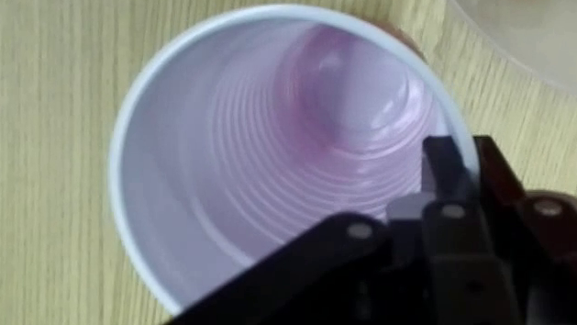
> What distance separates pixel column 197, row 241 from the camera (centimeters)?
19.5 cm
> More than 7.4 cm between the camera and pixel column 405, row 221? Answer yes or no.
Yes
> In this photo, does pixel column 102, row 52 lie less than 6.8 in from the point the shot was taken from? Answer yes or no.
No
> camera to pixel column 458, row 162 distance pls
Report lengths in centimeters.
15.0 cm
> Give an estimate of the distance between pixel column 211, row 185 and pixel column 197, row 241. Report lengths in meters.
0.019 m
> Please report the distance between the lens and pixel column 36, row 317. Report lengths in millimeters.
348 mm
